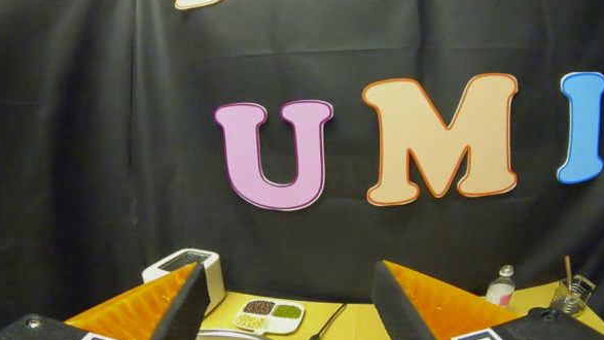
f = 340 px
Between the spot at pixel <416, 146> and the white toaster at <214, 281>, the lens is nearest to the spot at pixel <416, 146>.
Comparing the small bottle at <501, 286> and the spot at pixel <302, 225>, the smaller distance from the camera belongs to the small bottle at <501, 286>.
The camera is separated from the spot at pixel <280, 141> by 0.76 m.
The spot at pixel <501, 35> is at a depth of 0.54 m.
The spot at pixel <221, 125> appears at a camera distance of 0.81 m.
